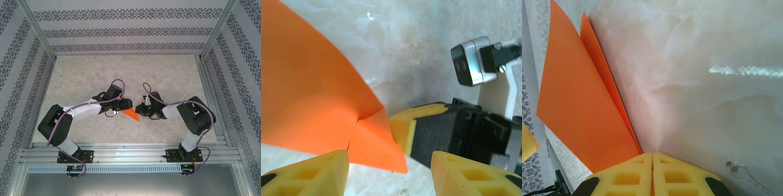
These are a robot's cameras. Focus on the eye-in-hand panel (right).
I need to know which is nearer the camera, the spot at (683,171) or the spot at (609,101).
Pretty sure it's the spot at (683,171).
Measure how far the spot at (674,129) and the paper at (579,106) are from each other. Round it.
About 3in.
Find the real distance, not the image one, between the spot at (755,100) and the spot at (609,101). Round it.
roughly 4in
